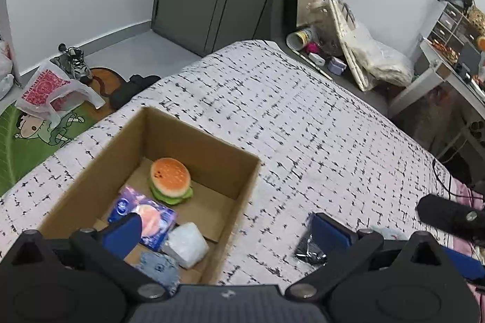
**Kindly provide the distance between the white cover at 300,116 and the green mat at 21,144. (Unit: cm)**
Roughly 99.5 centimetres.

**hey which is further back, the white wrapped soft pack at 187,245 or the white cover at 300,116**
It's the white cover.

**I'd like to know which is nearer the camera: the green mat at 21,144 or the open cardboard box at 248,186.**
Pretty sure it's the open cardboard box.

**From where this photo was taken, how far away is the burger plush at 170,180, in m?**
Roughly 0.308 metres from the viewpoint.

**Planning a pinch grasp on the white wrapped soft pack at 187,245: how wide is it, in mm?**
My estimate is 47 millimetres.

